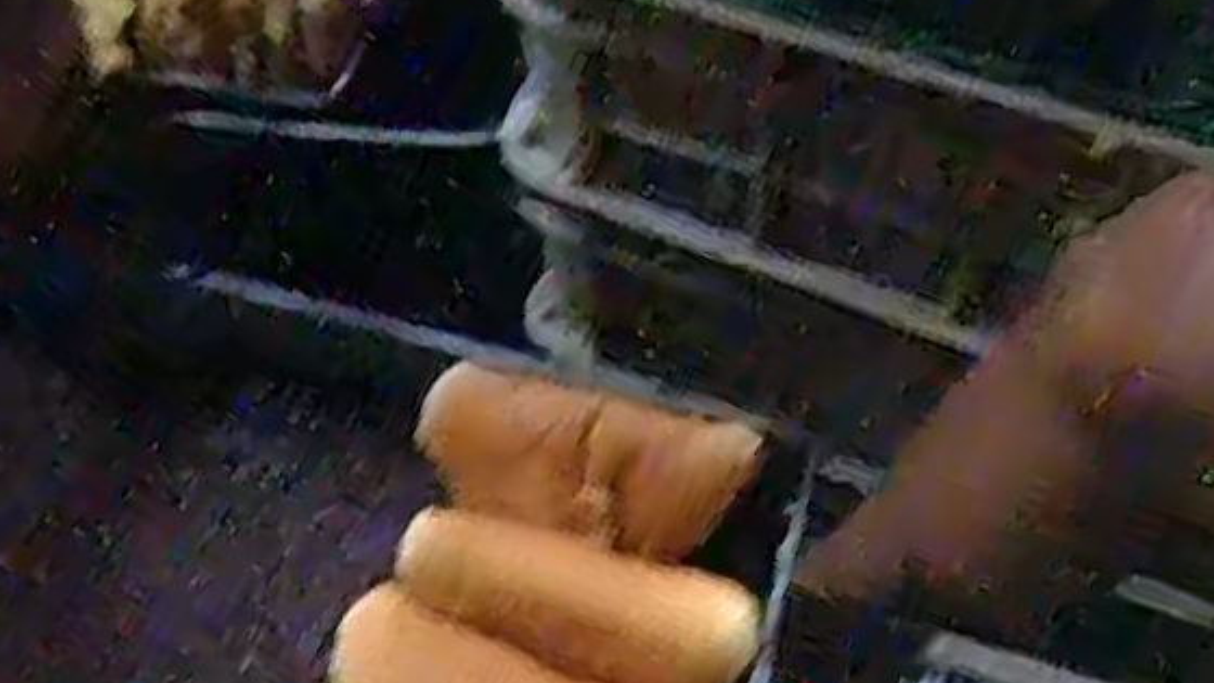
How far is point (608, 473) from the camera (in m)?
0.55
